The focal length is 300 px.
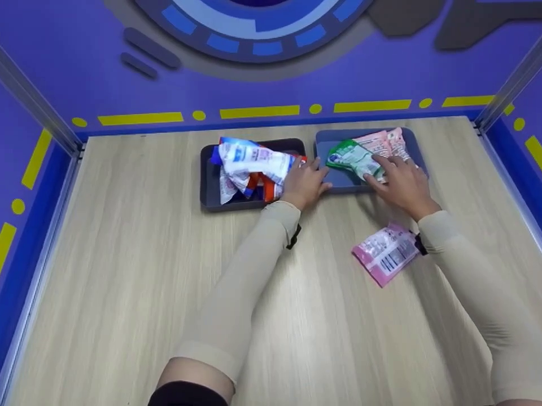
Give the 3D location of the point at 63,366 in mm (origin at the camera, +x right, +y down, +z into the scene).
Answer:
(-394, 311, 586)

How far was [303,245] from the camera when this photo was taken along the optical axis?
2.254ft

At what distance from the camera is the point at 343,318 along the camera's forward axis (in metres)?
0.610

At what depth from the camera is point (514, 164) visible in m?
0.811

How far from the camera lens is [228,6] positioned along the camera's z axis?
23.00 inches

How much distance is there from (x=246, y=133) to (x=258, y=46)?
0.259 metres

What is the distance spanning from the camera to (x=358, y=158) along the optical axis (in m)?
0.758

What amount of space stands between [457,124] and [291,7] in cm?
59.0

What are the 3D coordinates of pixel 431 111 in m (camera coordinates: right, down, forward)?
(0.469, -0.267, 0.856)

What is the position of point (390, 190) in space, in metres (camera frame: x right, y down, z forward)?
(0.245, -0.027, 0.604)

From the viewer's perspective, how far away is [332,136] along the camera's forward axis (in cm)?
82.3

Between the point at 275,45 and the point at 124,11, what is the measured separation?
30.4 cm

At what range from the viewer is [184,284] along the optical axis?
0.647 metres

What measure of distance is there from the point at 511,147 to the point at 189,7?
894 mm

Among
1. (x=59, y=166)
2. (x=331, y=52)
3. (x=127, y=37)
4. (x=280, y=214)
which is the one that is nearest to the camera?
(x=280, y=214)

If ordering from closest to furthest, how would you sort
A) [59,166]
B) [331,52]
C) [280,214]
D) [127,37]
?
[280,214] → [127,37] → [331,52] → [59,166]

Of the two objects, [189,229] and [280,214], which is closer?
[280,214]

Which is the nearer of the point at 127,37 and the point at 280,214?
the point at 280,214

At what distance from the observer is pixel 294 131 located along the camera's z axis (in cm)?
85.7

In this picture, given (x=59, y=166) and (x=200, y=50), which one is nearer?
(x=200, y=50)

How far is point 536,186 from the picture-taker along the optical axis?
29.29 inches

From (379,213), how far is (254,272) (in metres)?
0.395

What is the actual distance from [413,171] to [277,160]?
0.964 feet
